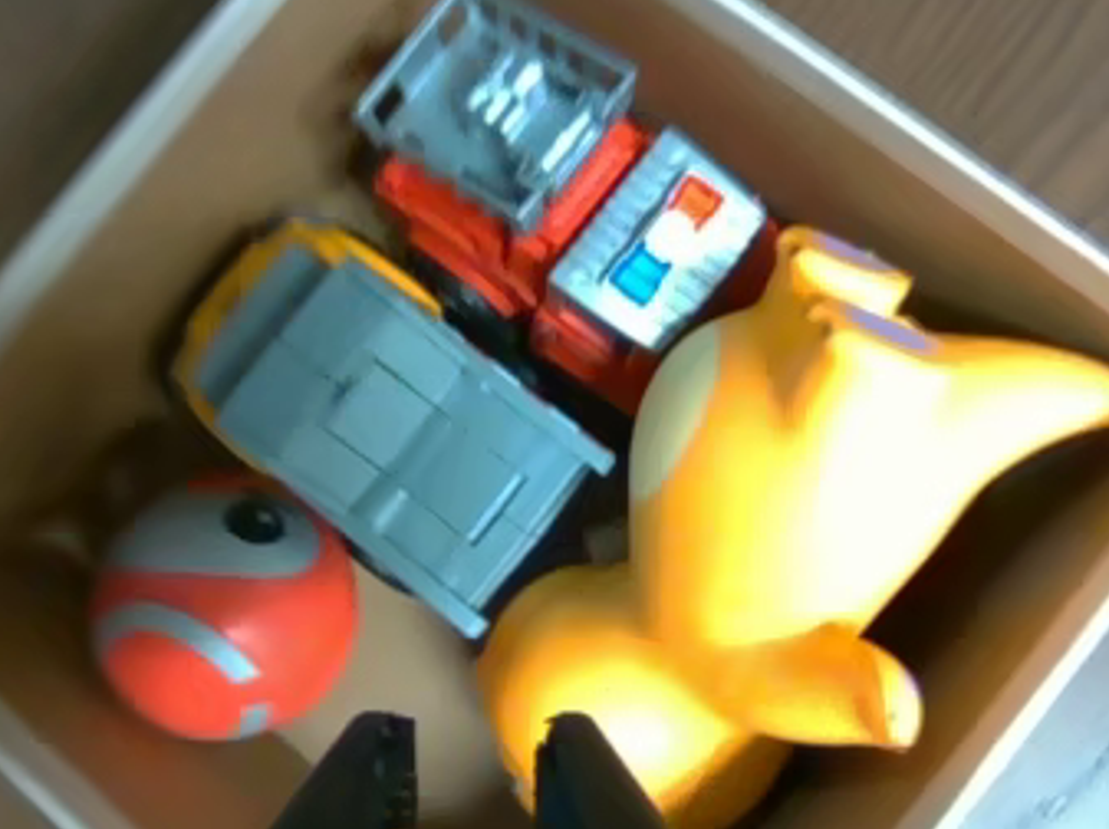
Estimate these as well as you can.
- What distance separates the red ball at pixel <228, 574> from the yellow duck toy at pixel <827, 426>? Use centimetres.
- 12.0 cm
